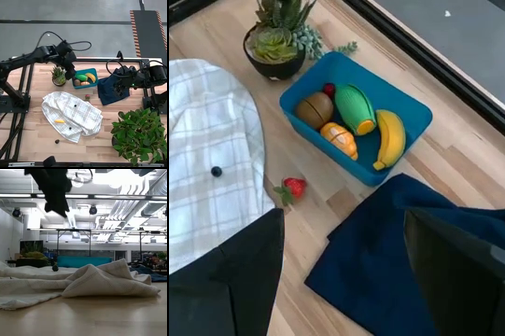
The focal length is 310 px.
(1) What move in the gripper's own frame would carry the fingertips to the teal tupperware at (368, 80)? Roughly is fine. Reply in plain English.
Solution: I'd say 6 cm to the right, 2 cm up and 37 cm forward.
(2) From the jaws, how far left or right is the red berry at (292, 188)? Roughly is fine. Reply in plain English.
Solution: Just about 5 cm to the left.
